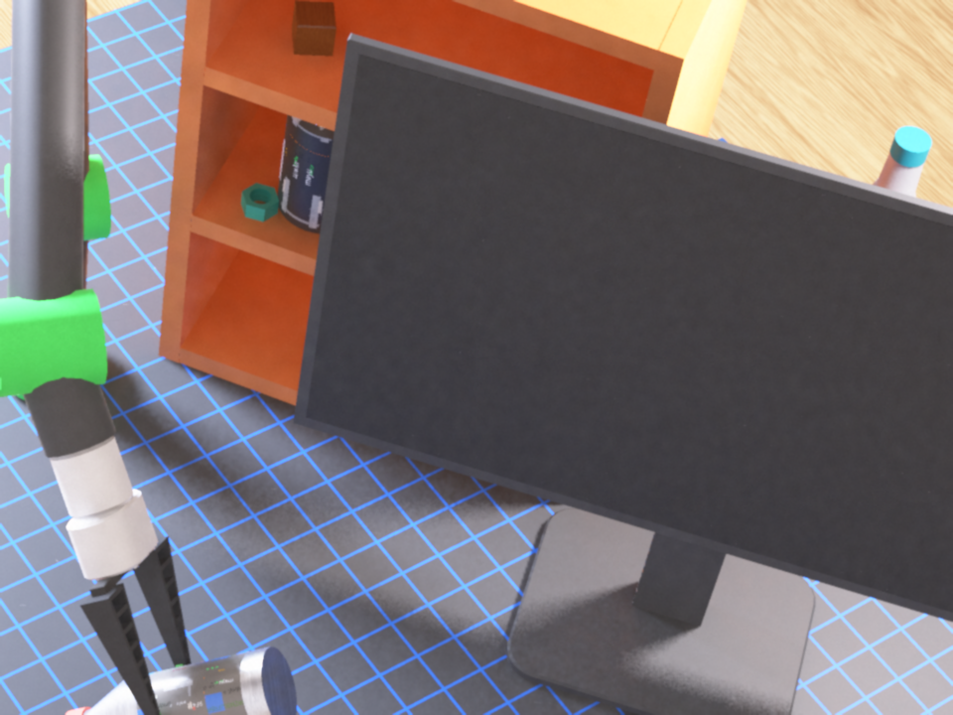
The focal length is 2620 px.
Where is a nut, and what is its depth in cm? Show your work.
Location: (261, 196)
Edges: (242, 197), (277, 206)
Apparent span = sqrt((277 - 242)**2 + (206 - 197)**2) = 36 px
Physical span ~ 2.8 cm
Distance = focal length * physical span / apparent span = 2620 * 2.8 / 36 = 203.8 cm
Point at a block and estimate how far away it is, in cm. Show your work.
Location: (314, 28)
Edges: (292, 28), (336, 28)
Apparent span = 336 - 292 = 44 px
Physical span ~ 3.2 cm
Distance = focal length * physical span / apparent span = 2620 * 3.2 / 44 = 190.5 cm
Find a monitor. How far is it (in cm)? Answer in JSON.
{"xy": [640, 370], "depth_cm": 181.5}
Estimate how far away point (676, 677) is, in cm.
197.7
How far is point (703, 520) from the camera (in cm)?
190.9
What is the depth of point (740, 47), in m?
3.86
